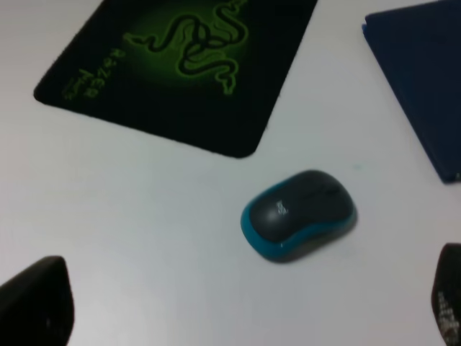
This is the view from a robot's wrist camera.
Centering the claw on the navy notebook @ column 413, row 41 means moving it 18 cm to the right and 2 cm up.
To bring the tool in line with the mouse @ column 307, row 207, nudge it right.
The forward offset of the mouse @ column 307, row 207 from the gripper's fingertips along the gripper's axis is 20 cm.
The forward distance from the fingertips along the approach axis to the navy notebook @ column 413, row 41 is 37 cm.
